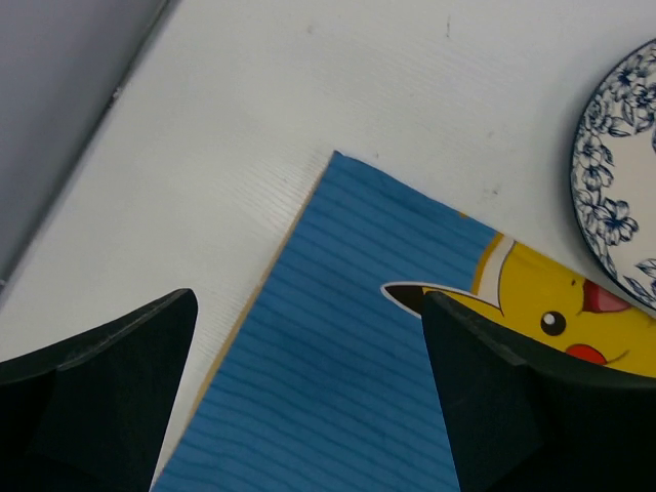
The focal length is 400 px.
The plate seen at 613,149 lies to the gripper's right.
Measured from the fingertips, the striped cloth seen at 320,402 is eighteen centimetres away.
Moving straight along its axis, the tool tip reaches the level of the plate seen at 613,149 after seventeen centimetres.
